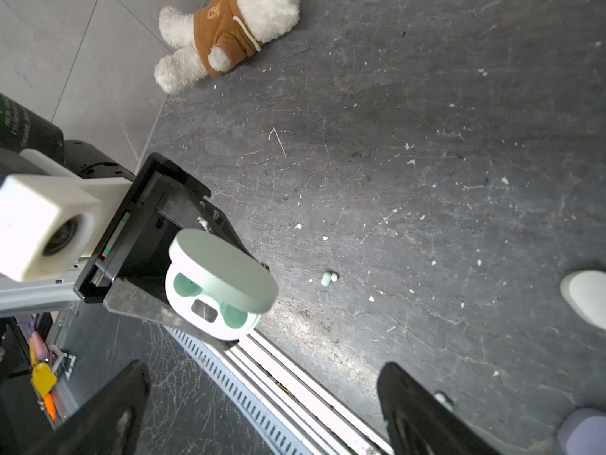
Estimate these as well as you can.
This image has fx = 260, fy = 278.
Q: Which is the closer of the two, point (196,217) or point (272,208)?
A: Point (196,217).
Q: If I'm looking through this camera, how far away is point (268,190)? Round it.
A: 49cm.
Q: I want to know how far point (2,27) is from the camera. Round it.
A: 38cm.
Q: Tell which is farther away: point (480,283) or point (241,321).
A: Point (480,283).
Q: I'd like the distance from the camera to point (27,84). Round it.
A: 44cm.
